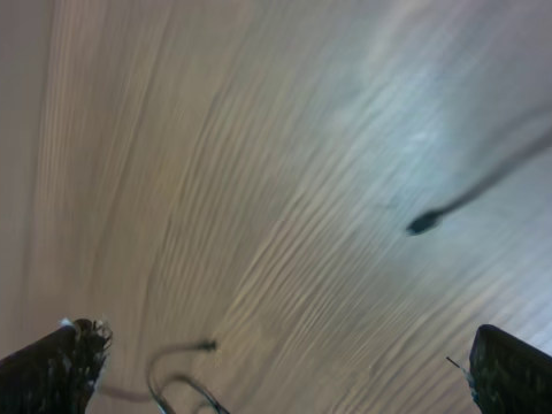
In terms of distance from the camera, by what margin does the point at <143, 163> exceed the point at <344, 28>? About 6.5in
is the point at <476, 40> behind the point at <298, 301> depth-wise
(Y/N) N
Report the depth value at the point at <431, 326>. About 13.0in
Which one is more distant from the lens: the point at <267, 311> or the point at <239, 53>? The point at <267, 311>
